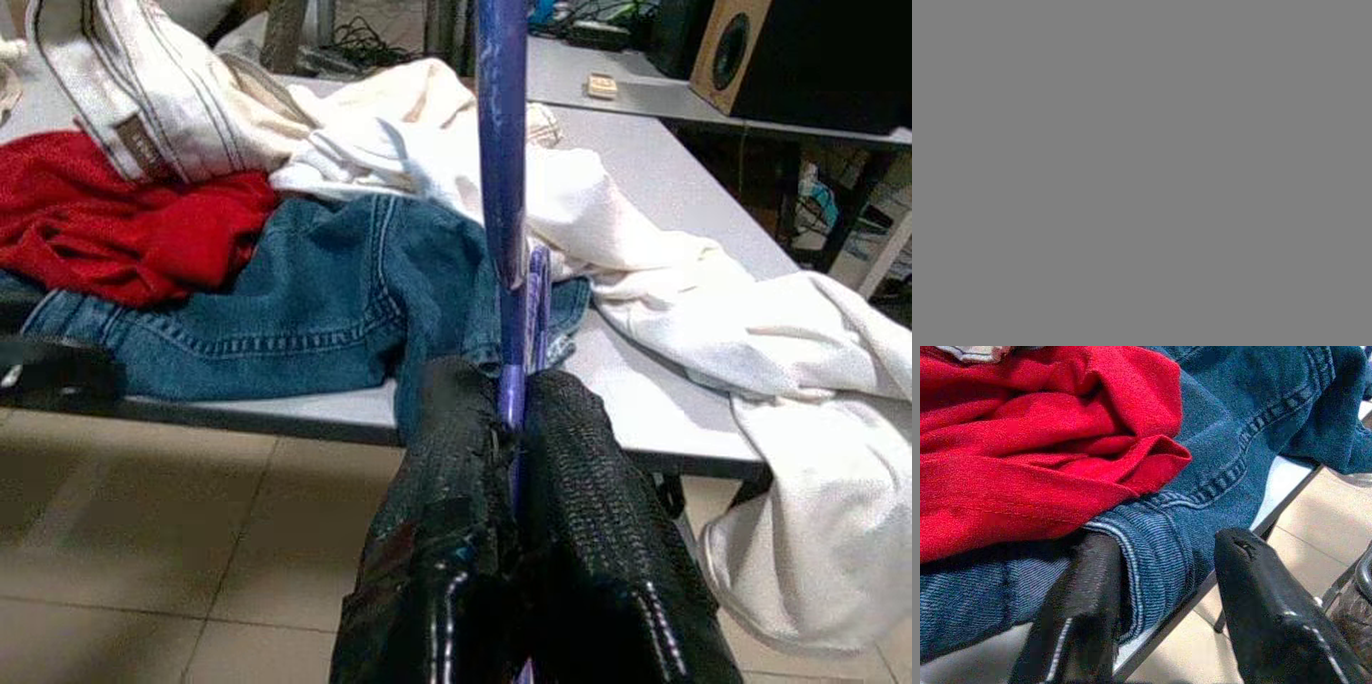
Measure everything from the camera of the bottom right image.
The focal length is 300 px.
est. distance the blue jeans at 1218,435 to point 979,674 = 5.5 inches
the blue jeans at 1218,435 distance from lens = 5.9 inches
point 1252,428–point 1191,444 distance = 2.4 inches
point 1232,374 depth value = 6.8 inches
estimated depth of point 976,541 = 3.0 inches
